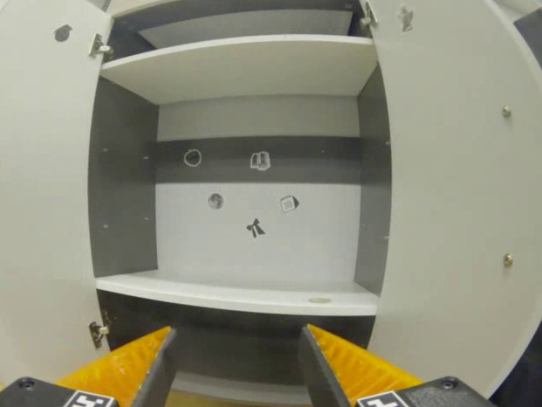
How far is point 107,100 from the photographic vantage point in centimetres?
27.9

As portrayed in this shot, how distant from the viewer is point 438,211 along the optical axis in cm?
14.0

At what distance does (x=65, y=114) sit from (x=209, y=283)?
28.6 centimetres

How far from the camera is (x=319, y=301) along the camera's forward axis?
237mm

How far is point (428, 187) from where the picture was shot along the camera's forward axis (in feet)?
0.50

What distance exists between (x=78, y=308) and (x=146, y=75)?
1.037 ft

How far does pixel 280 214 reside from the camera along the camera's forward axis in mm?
392

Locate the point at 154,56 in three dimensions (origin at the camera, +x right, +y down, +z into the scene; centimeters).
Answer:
(-11.5, -18.0, 23.8)

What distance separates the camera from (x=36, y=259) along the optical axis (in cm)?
18.0

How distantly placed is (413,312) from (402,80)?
0.18 meters

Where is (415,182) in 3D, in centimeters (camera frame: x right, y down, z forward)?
(9.9, -1.7, 17.1)

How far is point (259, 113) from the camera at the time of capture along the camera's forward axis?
38.6cm

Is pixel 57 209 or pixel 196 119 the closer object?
pixel 57 209

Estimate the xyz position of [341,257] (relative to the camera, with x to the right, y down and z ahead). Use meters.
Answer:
(0.102, 0.085, 0.383)

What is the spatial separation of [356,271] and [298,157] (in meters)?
0.20

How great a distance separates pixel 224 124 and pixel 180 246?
21.9cm

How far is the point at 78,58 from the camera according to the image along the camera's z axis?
0.21m

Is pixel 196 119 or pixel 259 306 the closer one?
pixel 259 306

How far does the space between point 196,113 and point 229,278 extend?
0.29 metres

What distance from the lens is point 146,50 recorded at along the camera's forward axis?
336 millimetres

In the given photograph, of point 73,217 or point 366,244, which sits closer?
point 73,217
